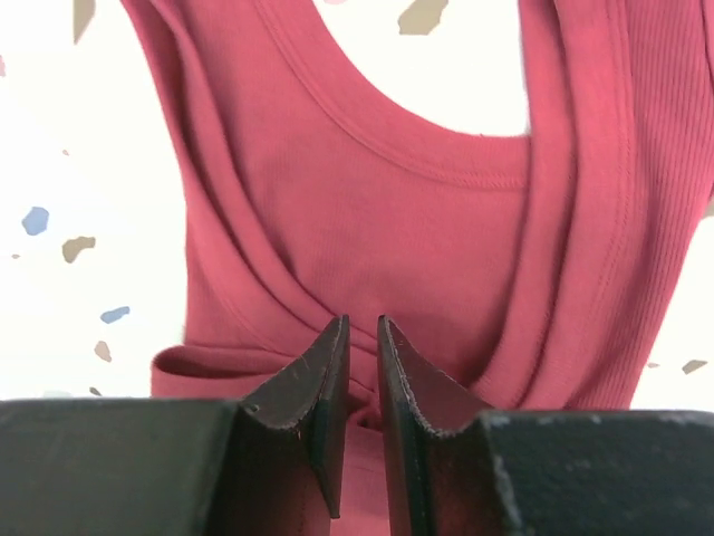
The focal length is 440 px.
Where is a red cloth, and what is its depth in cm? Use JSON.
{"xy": [524, 257], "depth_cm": 16.4}
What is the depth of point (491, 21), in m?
0.157
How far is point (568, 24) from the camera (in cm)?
15.3
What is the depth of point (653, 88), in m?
0.153
